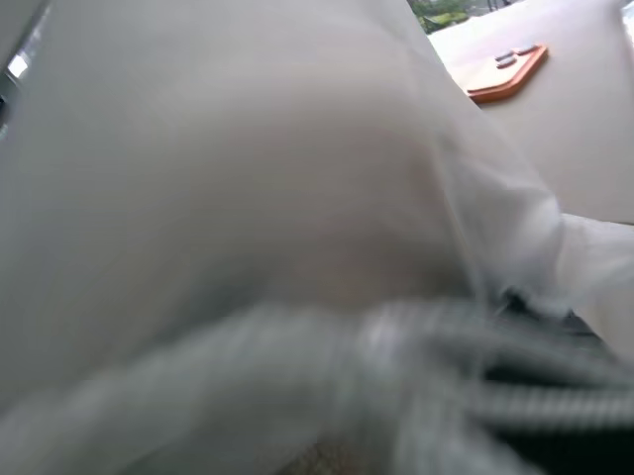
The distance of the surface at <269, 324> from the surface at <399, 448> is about 4.2cm.
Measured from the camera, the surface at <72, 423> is 9.7cm away.
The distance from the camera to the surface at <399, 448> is 9.0cm.
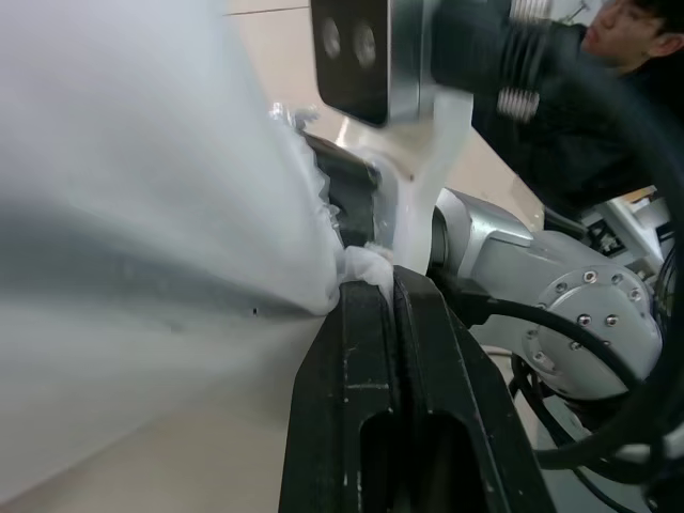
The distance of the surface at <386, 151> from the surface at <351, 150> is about 1.2cm.
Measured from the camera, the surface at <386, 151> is 13.1cm away.
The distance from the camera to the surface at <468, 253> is 17.5cm.
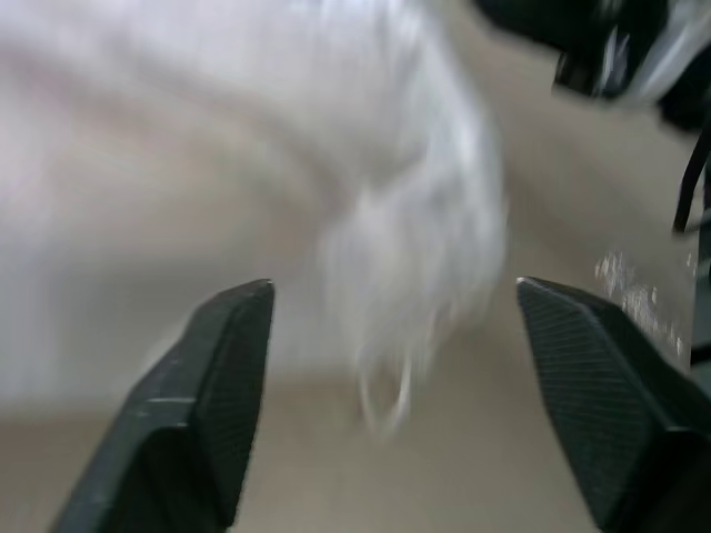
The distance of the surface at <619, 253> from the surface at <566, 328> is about 28.5cm.
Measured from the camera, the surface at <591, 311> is 7.5cm away.
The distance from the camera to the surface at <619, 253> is 31.9cm.
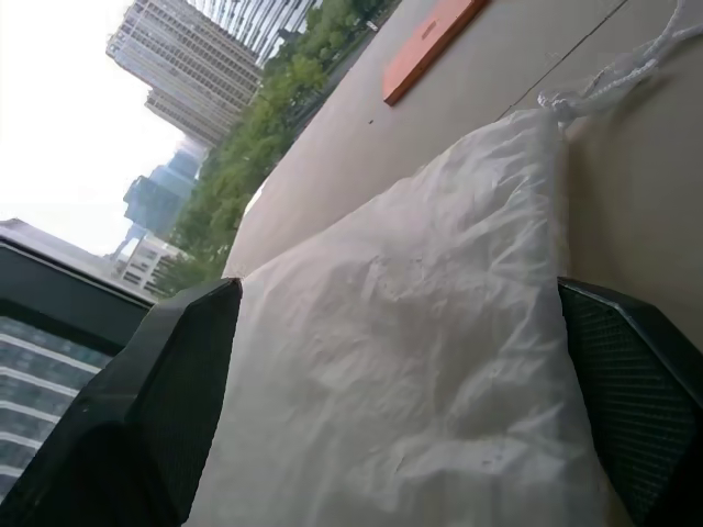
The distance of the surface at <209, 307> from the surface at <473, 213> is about 7.9cm.
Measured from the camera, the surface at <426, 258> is 12.7cm away.
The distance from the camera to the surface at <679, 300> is 9.0cm.
